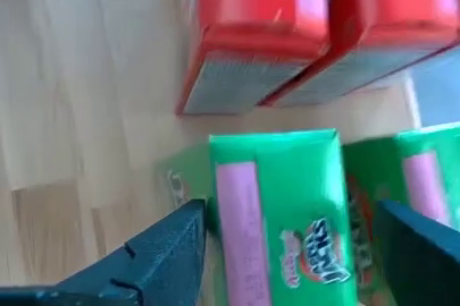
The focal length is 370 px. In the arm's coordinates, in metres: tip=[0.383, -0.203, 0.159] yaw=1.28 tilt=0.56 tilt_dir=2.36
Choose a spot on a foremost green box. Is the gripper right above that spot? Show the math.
Foremost green box: pixel (278, 298)
Going straight down, the gripper lands at: (296, 213)
Gap right in the image ≈ -0.007 m
Gap up in the image ≈ -0.022 m
Image right, in the arm's axes = (cos(yaw), sin(yaw)) = (cos(1.28), sin(1.28)) = (0.287, 0.958)
Image up, in the arm's axes = (-sin(yaw), cos(yaw)) = (-0.958, 0.287)
Move = gap right * image right + gap up * image up = -0.007 * (0.287, 0.958) + (-0.022) * (-0.958, 0.287) = (0.019, -0.013) m
New position = tip + move = (0.383, -0.203) + (0.019, -0.013) = (0.402, -0.216) m
Length of the move = sqrt(0.019^2 + (-0.013)^2) = 0.023 m
Lined up (within 0.02 m)? 0.023 >= 0.02, so no
